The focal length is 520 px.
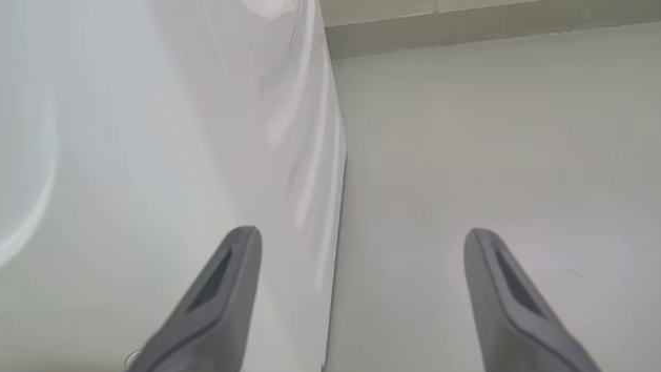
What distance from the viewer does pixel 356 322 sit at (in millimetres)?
587

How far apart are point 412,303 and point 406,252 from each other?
8.1 centimetres

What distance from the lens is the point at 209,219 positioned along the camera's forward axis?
13.41 inches

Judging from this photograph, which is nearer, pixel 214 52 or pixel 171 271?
pixel 214 52

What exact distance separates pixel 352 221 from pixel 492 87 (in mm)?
408

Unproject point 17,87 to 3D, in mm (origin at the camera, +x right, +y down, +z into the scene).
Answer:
(-185, -58, 311)

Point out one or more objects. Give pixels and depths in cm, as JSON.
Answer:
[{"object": "white washing machine", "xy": [137, 96], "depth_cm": 28.5}]

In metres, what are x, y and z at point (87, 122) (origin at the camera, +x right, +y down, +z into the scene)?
(-0.138, -0.036, 0.299)

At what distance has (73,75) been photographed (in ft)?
0.92

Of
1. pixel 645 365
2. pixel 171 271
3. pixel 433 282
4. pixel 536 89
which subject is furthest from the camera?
pixel 536 89

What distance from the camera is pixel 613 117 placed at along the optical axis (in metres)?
0.80

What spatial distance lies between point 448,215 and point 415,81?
0.40 meters

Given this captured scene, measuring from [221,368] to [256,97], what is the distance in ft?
1.07

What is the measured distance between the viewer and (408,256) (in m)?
0.65

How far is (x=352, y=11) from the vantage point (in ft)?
3.78

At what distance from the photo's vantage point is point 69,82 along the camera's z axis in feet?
0.93

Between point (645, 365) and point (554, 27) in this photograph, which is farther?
point (554, 27)

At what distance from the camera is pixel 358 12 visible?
113.9 cm
